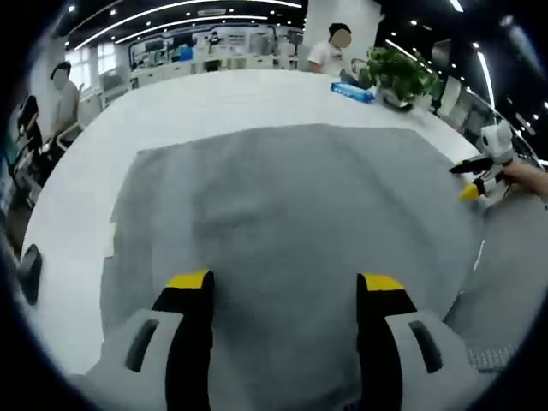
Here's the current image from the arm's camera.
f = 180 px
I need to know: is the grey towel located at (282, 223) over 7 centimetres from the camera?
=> Yes.
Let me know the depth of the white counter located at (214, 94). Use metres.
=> 0.436 metres.
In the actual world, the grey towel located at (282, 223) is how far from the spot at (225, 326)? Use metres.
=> 0.102 metres.
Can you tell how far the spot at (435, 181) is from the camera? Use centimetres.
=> 26.3 centimetres.
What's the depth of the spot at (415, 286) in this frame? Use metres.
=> 0.126 metres.
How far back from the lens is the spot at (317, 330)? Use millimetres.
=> 103 millimetres.
